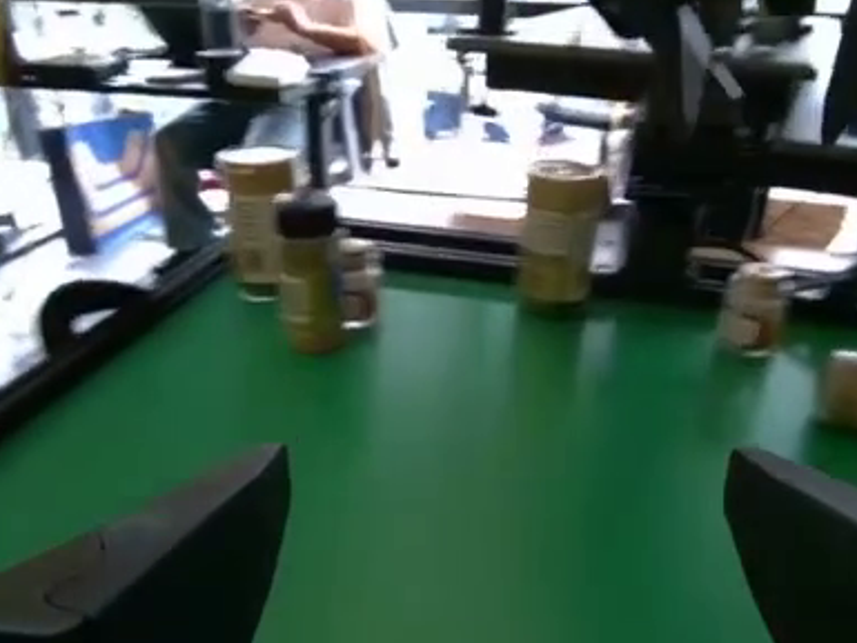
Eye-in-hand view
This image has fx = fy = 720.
- The yellow-lidded spice jar at <568, 192> and the small spice jar at <757, 290>: distance, in m? Leave out the unit.
= 0.146
- What gripper opening do I need for the small spice jar at <757, 290>, in m? Leave out the unit.
= 0.043
- Teleop here, how wide is the yellow-lidded spice jar at <568, 192> so I can set the jaws, in m? Leave out the unit.
= 0.051
- Let me know the length of the yellow-lidded spice jar at <568, 192>. (Unit: m) Leave out the unit.
= 0.108
